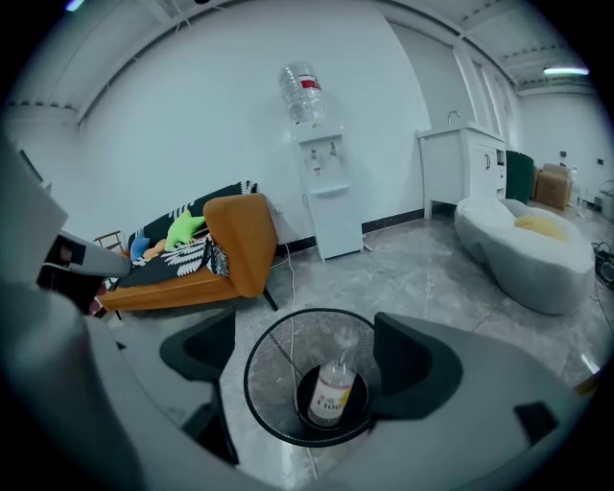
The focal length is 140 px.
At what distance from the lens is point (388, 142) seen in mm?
910

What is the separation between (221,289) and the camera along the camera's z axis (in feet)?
1.65

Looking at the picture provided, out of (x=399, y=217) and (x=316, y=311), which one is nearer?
(x=316, y=311)

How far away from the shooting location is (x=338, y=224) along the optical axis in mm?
843

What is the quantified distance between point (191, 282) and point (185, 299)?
16.8cm

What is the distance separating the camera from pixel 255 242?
1.978 ft

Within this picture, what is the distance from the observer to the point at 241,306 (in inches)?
27.72

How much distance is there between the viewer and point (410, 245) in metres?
0.83

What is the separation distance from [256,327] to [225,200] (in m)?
0.53

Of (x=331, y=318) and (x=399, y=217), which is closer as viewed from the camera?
(x=331, y=318)

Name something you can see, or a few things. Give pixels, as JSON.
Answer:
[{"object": "bottle", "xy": [331, 395]}, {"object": "bin", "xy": [278, 383]}]

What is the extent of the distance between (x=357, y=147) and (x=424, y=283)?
986 mm

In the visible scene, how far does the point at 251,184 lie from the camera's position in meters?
0.94

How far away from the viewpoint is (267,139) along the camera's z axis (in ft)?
2.79

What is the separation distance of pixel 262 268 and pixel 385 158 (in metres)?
1.18

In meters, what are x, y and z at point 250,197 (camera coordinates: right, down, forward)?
(-0.268, -0.227, 0.680)

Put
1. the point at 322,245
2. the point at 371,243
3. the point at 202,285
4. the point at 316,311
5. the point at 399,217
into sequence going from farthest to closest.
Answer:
the point at 399,217
the point at 371,243
the point at 322,245
the point at 202,285
the point at 316,311

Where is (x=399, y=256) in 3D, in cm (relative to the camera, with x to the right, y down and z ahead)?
(56.5, 8.4, 76.5)
